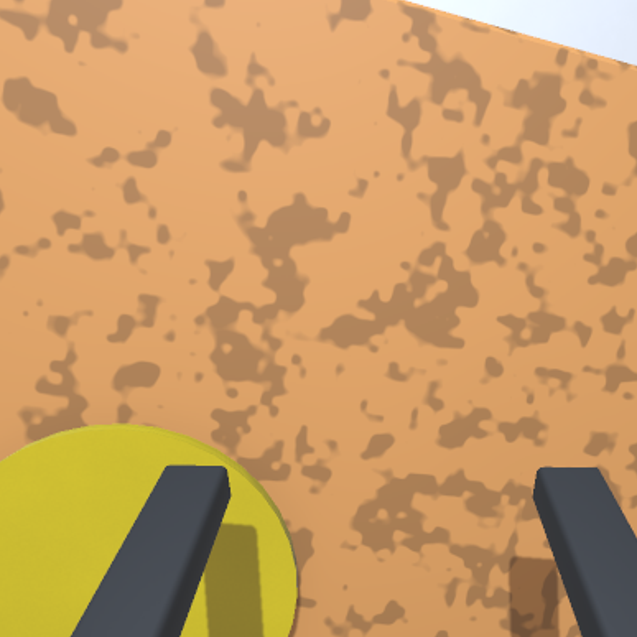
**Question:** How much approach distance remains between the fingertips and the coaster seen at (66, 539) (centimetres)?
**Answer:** 0.7 cm

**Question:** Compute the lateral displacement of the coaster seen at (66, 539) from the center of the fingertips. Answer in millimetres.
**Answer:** Left: 78 mm

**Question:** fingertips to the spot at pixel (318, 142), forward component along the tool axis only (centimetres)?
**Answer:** 4.4 cm

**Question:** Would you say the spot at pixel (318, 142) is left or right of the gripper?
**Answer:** Left

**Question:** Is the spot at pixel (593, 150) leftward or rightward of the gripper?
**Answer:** Right

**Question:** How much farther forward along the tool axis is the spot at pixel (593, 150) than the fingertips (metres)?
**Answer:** 0.052 m

